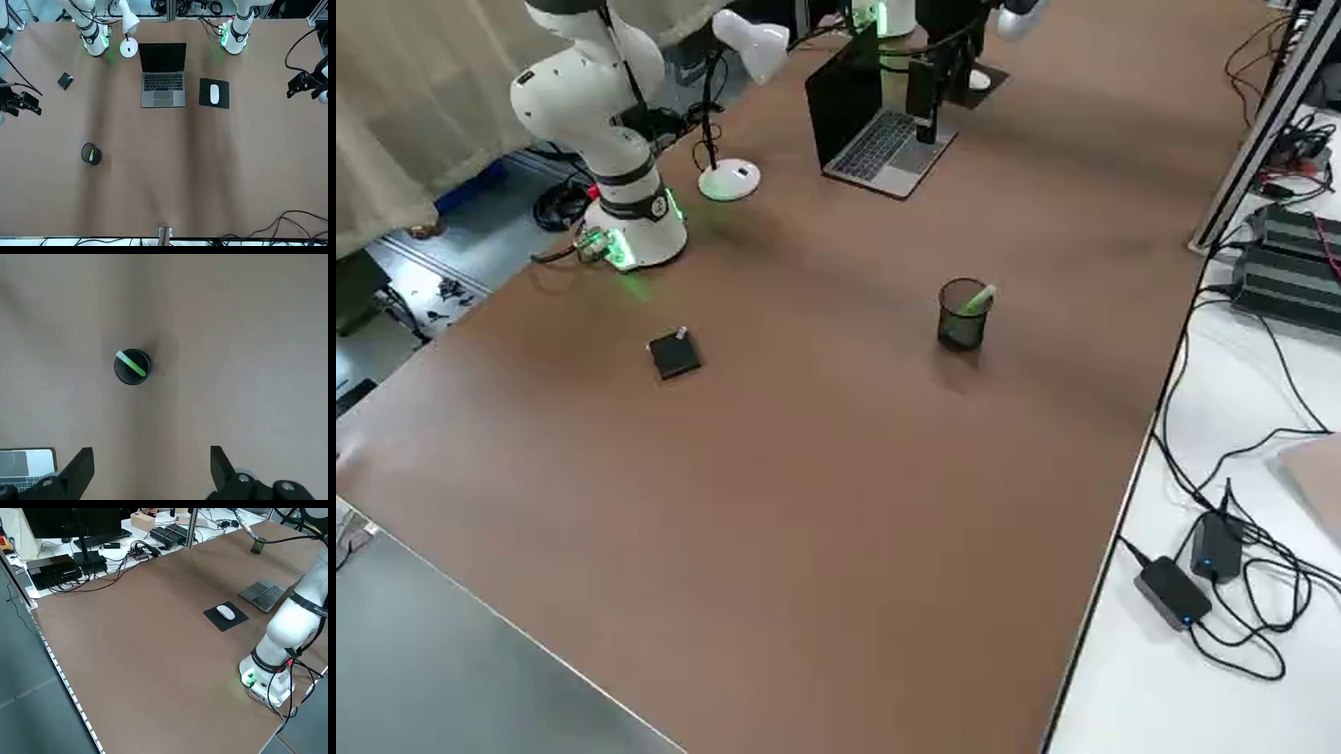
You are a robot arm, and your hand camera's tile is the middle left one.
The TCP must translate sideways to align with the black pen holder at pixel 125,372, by 9 centimeters to the left.
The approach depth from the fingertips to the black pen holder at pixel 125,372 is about 34 centimeters.
